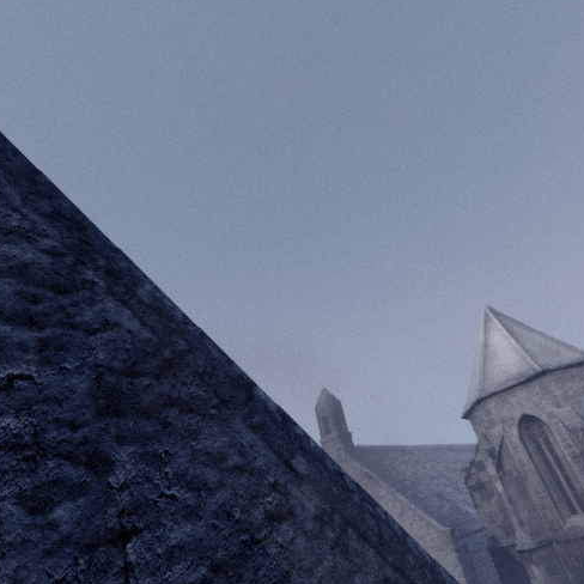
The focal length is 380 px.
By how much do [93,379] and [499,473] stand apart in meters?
17.1

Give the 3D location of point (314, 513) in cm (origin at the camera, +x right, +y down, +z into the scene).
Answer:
(12, 109, 194)

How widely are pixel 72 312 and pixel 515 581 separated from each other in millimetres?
20480

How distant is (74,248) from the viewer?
6.38ft

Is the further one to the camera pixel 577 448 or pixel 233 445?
pixel 577 448

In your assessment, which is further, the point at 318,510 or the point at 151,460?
the point at 318,510

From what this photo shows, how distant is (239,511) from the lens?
174 centimetres

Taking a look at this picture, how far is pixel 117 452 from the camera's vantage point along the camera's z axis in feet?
5.19

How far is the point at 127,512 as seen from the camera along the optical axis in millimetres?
1498

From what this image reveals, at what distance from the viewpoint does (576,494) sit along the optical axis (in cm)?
1389

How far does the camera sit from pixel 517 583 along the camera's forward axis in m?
15.5

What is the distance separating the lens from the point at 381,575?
198 centimetres

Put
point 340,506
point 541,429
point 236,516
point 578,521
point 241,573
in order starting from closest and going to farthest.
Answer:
point 241,573 < point 236,516 < point 340,506 < point 578,521 < point 541,429

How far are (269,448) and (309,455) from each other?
28 cm

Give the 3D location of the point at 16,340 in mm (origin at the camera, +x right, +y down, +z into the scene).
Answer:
(-1078, 186, 1582)

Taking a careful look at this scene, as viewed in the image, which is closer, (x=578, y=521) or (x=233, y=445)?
(x=233, y=445)

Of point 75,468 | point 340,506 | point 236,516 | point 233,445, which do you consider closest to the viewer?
point 75,468

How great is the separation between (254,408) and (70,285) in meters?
1.08

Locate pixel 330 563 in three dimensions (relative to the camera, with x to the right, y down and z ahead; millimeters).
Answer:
(189, 1262, 1858)

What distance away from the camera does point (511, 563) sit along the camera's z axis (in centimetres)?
1578

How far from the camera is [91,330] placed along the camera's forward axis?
1.78 metres

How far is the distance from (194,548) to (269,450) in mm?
535

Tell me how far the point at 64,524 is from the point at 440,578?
2036 mm
